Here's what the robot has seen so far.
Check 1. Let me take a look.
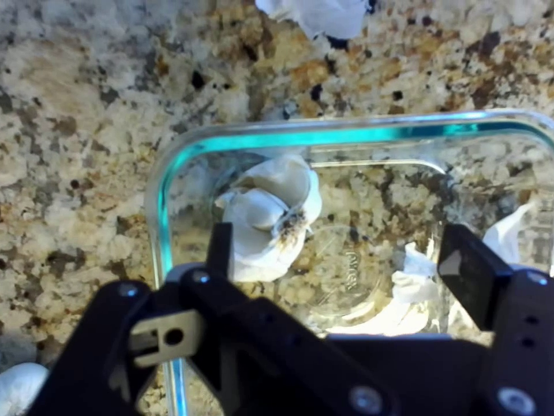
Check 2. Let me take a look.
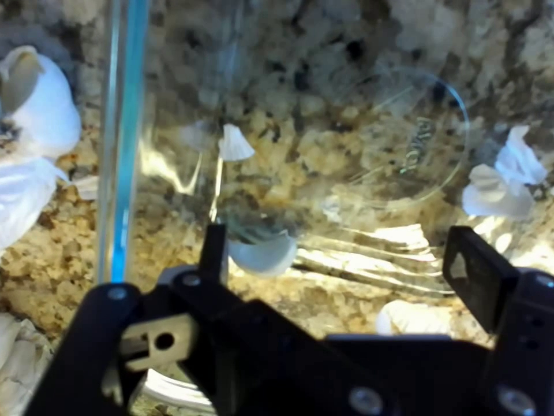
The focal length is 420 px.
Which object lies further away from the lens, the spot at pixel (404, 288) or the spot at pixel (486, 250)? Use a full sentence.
In terms of distance to the camera, between the spot at pixel (404, 288) and the spot at pixel (486, 250) the larger belongs to the spot at pixel (404, 288).
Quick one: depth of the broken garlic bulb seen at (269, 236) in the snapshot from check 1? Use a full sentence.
The broken garlic bulb seen at (269, 236) in the snapshot from check 1 has a depth from the camera of 18 cm.
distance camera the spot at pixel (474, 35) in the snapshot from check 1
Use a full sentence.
The estimated depth of the spot at pixel (474, 35) in the snapshot from check 1 from the camera is 21 cm.
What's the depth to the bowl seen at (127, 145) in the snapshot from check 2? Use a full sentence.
The camera is separated from the bowl seen at (127, 145) in the snapshot from check 2 by 16 cm.
